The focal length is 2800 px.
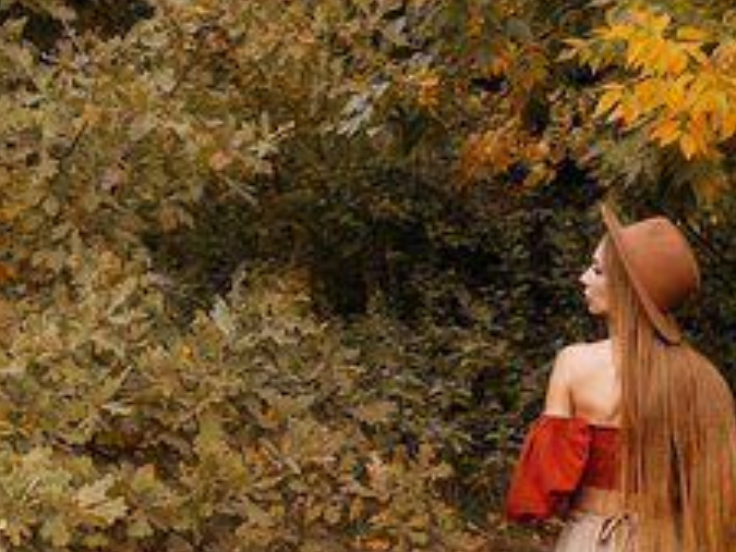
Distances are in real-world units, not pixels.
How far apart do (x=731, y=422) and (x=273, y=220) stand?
10096 mm

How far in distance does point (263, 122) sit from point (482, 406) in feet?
27.2

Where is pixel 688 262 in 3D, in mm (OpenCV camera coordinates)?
(726, -29, 6374)

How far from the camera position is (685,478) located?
6.38m

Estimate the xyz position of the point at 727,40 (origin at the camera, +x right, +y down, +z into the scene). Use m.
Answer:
(1.00, -0.65, 7.84)

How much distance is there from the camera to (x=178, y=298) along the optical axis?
12084mm

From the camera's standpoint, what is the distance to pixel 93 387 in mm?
6517

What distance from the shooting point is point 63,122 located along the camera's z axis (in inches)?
289

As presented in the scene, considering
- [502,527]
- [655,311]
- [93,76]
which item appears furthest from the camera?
[502,527]

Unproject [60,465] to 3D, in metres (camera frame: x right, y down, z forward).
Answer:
(-0.70, 0.43, 6.36)

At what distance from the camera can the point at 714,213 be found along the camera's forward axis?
1033 centimetres

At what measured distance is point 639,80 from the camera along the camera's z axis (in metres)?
8.08

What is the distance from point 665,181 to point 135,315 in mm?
3034

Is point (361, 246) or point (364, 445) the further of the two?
point (361, 246)

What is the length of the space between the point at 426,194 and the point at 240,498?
1002cm

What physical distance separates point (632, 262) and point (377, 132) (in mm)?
3052

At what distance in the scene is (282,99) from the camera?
38.6 ft

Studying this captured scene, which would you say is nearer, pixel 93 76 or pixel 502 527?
pixel 93 76

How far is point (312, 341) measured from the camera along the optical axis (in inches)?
286

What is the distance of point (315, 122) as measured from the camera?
13887mm

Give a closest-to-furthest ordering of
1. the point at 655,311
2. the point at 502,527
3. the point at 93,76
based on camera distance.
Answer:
the point at 655,311 < the point at 93,76 < the point at 502,527

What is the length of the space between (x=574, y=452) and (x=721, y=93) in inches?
62.1
